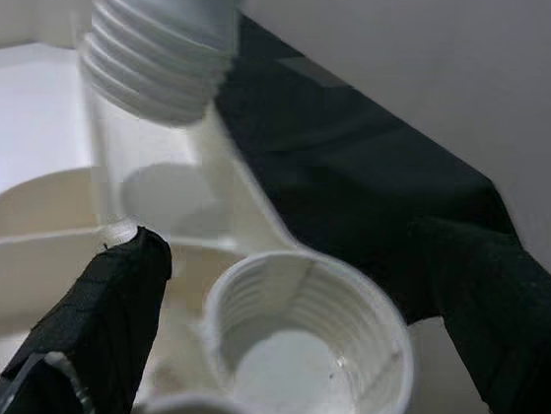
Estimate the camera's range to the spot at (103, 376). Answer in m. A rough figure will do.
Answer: 0.07
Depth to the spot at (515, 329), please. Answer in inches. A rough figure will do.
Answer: 3
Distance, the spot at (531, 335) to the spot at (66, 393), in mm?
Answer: 72
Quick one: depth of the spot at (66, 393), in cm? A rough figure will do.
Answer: 6
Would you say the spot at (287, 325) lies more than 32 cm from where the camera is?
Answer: no
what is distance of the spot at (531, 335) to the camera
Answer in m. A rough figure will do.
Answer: 0.06
